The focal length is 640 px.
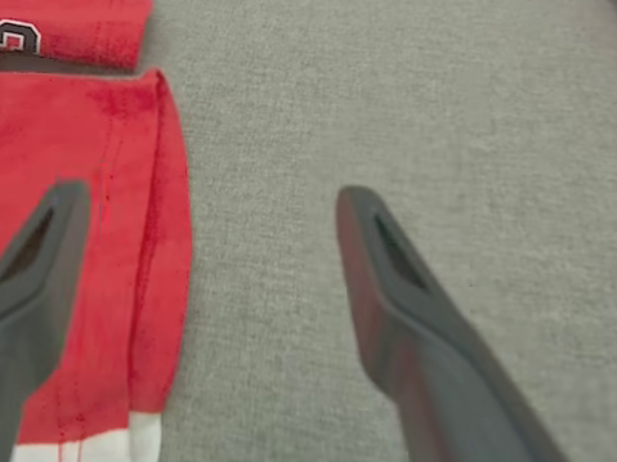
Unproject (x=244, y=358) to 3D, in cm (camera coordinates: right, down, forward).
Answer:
(-1.8, 3.3, 17.1)

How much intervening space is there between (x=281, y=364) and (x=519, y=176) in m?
0.107

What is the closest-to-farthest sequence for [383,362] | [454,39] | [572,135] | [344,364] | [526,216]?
[383,362] < [344,364] < [526,216] < [572,135] < [454,39]

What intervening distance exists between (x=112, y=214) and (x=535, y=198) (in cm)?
13.5

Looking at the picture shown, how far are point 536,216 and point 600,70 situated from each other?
0.097 m

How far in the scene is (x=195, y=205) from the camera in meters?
0.202

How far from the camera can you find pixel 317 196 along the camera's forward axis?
0.681 ft

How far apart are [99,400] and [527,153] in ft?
0.535

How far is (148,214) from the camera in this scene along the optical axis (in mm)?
192

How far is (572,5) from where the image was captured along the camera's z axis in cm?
30.9

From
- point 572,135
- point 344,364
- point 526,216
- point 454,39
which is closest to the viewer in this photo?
point 344,364

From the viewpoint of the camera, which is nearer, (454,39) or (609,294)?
(609,294)

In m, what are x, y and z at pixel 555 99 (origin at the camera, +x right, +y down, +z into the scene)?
(0.094, -0.051, 0.252)

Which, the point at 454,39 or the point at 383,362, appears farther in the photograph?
the point at 454,39

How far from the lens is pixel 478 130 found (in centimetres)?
23.6

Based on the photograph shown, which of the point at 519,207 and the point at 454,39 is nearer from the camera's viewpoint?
the point at 519,207

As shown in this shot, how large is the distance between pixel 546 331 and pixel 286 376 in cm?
7.2

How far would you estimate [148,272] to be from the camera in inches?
6.94

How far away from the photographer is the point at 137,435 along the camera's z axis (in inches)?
6.04

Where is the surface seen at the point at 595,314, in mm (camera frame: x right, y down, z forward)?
(78, 22, 187)

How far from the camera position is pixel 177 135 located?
0.722ft

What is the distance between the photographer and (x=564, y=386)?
0.173 meters

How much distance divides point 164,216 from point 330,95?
8.8 centimetres
